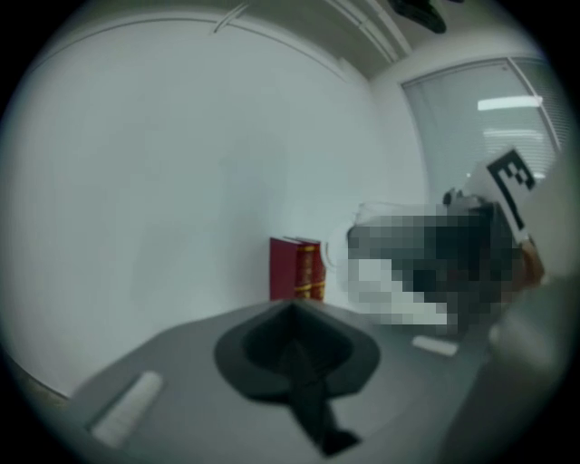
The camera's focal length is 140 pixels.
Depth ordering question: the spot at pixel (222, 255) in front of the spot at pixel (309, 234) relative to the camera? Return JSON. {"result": true}
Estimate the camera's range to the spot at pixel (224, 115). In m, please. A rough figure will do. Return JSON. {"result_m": 0.33}
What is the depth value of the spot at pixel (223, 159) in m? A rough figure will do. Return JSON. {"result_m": 0.35}
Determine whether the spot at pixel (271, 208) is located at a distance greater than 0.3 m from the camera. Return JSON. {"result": true}
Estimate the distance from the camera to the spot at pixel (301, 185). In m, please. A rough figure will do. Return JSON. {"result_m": 0.49}
